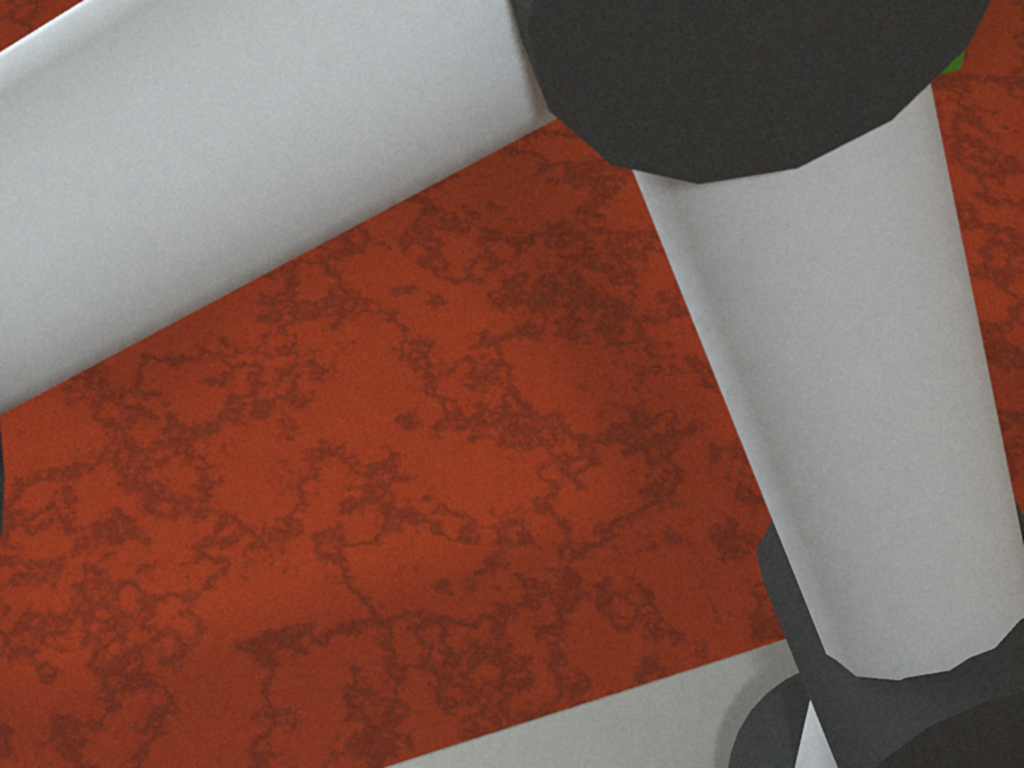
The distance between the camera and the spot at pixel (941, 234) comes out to 0.44 m.
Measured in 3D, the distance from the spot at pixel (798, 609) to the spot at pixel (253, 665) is 0.96 m.
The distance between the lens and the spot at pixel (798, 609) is 0.63 m.
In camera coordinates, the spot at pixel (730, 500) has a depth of 1.64 m.
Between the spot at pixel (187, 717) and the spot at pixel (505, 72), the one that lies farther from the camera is the spot at pixel (187, 717).
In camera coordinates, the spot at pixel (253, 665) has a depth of 1.53 m.
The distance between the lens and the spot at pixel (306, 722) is 1.49 m.
